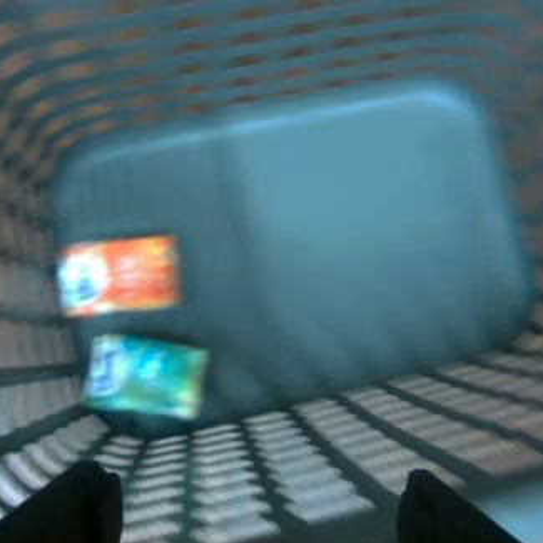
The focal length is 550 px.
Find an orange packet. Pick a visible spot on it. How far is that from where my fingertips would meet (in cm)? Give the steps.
Where the fingertips would meet: pixel (250, 494), depth ≈ 9.5 cm
Orange packet: pixel (114, 273), depth ≈ 38.1 cm
Ahead = object depth - fingertip depth = 38.1 - 9.5 = 28.6 cm
Right of the fingertips ≈ -9.9 cm
Down from the fingertips ≈ -5.4 cm
Total distance = √(ahead² + right² + down²) = √(28.6² + (-9.9)² + (-5.4)²) = 30.7 cm
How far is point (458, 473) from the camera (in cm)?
20.1
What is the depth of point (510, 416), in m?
0.261
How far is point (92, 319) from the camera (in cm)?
39.3
